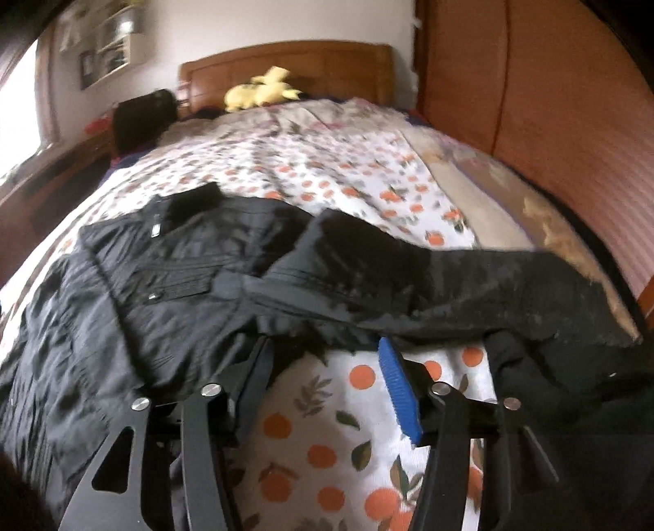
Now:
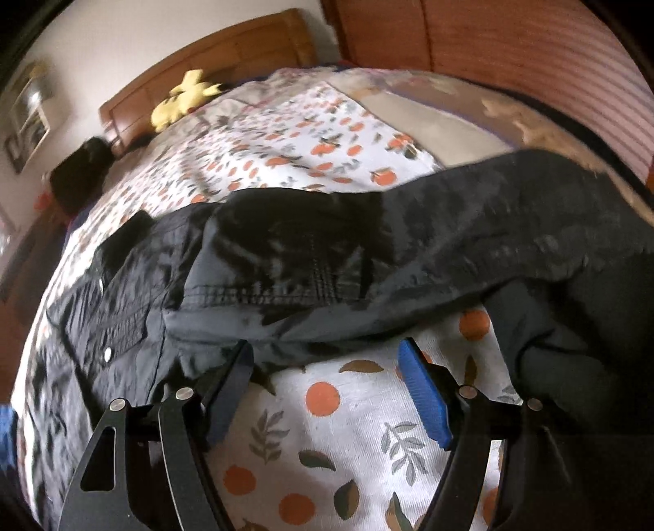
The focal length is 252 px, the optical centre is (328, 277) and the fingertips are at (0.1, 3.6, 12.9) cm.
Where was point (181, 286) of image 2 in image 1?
[265, 263]
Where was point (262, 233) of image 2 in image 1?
[353, 251]
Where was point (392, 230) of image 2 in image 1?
[434, 280]
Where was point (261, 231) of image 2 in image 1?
[352, 249]
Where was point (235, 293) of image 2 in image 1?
[323, 284]
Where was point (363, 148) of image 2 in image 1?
[424, 210]
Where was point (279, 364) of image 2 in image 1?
[342, 343]
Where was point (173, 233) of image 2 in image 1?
[251, 216]
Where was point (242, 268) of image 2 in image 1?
[333, 269]
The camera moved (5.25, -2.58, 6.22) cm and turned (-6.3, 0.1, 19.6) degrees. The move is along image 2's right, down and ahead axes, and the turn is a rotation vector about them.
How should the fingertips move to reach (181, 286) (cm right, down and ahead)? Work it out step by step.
Match in image 1: (265, 263)
Lens distortion: too large to triangulate
Depth by eye ≈ 18.6 cm
Right of the camera ≈ -12.4 cm
Down from the camera ≈ 0.8 cm
From the fingertips = (right, down, depth) − fingertips = (-12.4, 0.8, 18.6) − (0.1, 3.6, 12.9) = (-12.5, -2.8, 5.7) cm
Between the fingers? no
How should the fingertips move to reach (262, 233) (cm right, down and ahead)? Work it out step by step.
Match in image 1: (353, 251)
Lens distortion: small
Without the rotation = (353, 251) rotated by (6.3, -0.1, -19.6) degrees = (338, 216)
Disparity in x = 338 − 262 = 76 px
Pixels from centre = 338 − 328 = 10 px
Depth = (focal length × move right − pixels from centre × move ahead) ÷ disparity = (252 × 5.25 − 10 × 6.22) ÷ 76 = (1323 − 62.2) ÷ 76 = 1260.8 ÷ 76 = 16.6 cm
Right of the camera ≈ -4.5 cm
Down from the camera ≈ -3.0 cm
From the fingertips = (right, down, depth) − fingertips = (-4.5, -3.0, 16.6) − (0.1, 3.6, 12.9) = (-4.6, -6.6, 3.7) cm
Between the fingers? no
